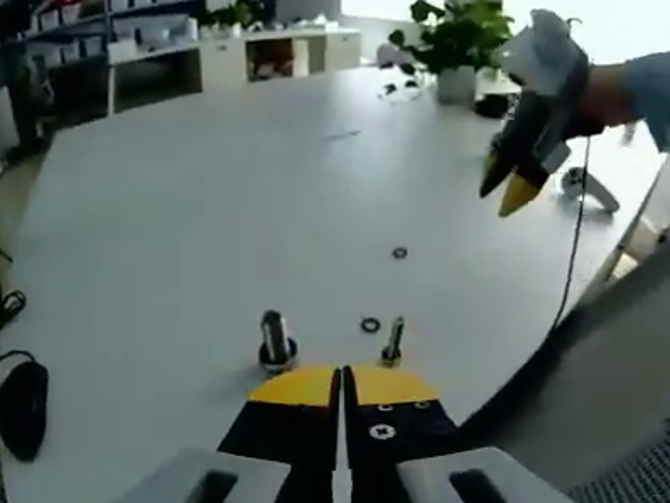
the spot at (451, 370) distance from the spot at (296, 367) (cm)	14.8
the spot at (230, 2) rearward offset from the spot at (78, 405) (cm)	377.9
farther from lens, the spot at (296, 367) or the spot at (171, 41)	spot at (171, 41)
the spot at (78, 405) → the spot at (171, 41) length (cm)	317.1
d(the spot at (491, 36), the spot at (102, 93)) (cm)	499.0
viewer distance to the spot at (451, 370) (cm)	32.0
